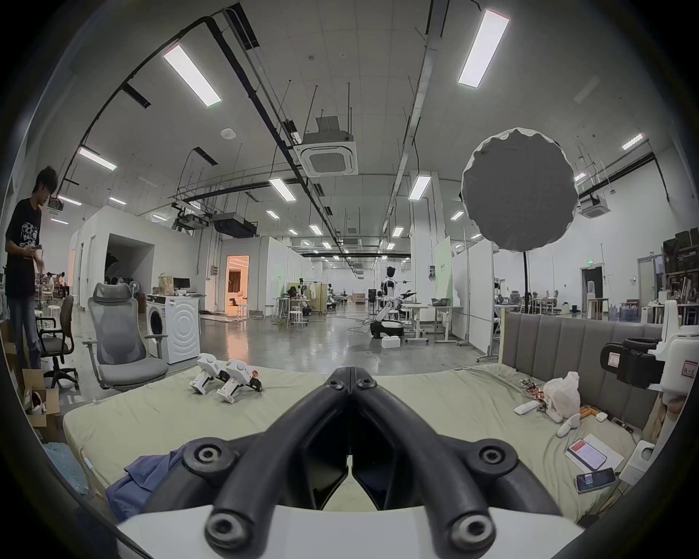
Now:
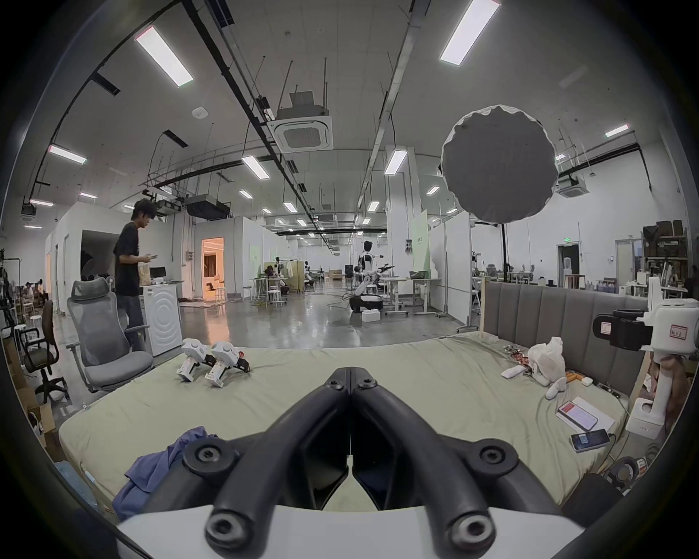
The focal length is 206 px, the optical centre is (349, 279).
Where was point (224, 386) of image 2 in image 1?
[234, 402]
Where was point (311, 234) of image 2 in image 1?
[336, 257]
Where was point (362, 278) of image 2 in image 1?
[383, 303]
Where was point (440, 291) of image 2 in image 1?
[462, 319]
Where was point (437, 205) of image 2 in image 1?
[461, 231]
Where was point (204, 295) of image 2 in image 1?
[226, 310]
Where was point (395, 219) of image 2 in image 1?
[419, 245]
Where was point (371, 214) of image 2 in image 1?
[396, 239]
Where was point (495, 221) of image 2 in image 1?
[516, 249]
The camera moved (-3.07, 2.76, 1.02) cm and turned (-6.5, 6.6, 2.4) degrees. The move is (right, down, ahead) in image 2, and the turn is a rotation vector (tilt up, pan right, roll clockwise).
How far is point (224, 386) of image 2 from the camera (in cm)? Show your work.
Same point in image 1: (234, 402)
Lens distortion: too large to triangulate
Depth: about 69.1 cm
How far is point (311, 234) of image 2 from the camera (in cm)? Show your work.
Same point in image 1: (336, 257)
Lens distortion: small
With the camera's turn undone = (336, 257) rotated by (6.5, -6.6, -2.4) degrees = (310, 234)
Shift in x = 310 - 311 = -1 px, too small to triangulate
Depth: about 736.0 cm
